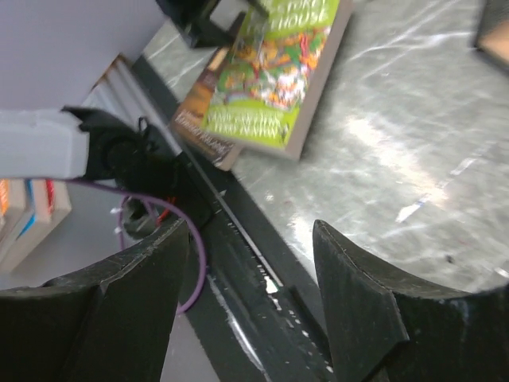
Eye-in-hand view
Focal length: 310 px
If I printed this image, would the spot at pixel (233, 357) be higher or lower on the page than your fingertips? Lower.
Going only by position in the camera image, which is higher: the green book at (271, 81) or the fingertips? The green book at (271, 81).
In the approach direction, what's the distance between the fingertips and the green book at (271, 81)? 0.235 m.
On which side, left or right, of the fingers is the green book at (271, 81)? Right.
